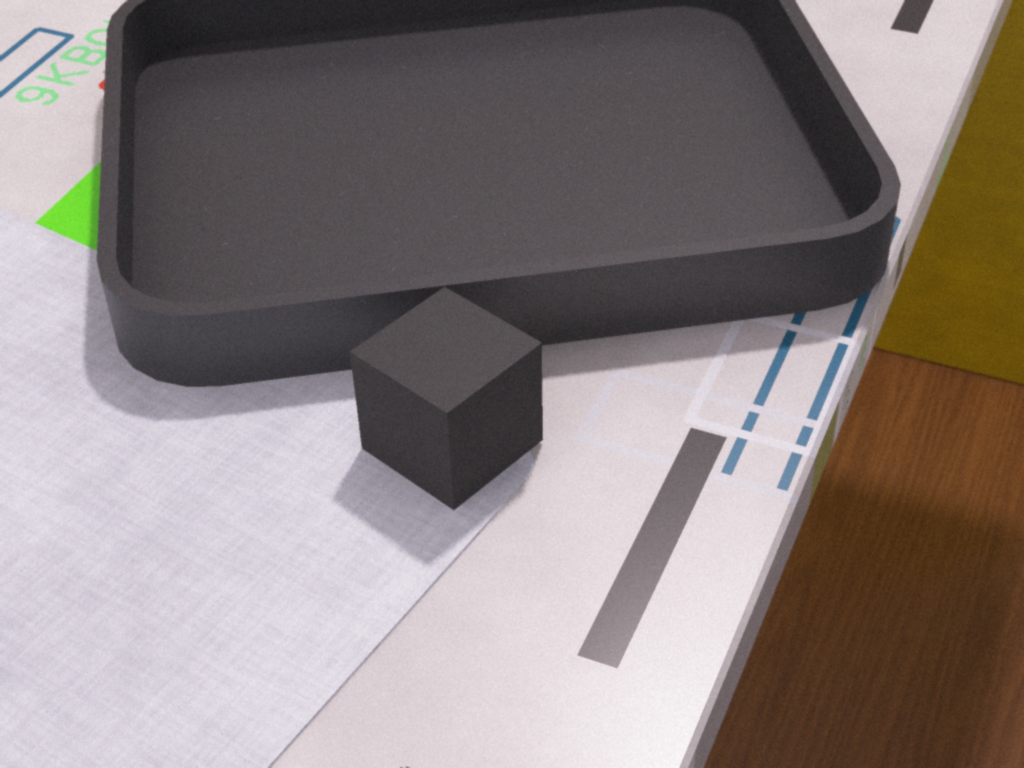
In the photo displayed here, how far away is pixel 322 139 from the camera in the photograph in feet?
2.177

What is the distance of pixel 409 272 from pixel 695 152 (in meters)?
0.135

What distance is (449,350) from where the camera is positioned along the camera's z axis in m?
0.503

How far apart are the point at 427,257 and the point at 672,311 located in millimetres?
98

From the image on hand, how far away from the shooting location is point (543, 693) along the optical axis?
0.459 meters

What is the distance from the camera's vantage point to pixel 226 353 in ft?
1.796

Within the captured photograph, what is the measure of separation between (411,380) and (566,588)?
0.079 meters

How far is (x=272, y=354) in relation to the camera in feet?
1.808

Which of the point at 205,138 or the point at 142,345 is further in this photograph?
the point at 205,138

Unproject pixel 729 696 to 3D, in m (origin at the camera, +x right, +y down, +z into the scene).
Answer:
(0.066, 0.094, 0.483)

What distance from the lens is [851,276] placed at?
1.881 feet

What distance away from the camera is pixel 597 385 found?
1.819 feet

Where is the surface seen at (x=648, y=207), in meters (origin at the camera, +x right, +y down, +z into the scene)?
(0.053, -0.069, 0.623)

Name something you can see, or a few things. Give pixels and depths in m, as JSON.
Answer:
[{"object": "tray", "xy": [471, 173], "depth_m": 0.643}]

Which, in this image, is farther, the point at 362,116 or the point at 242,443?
the point at 362,116

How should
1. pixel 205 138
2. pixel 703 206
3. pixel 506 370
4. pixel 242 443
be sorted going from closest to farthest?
pixel 506 370, pixel 242 443, pixel 703 206, pixel 205 138

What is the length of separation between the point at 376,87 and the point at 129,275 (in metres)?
0.158

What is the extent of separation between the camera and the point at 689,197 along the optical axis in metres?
0.627
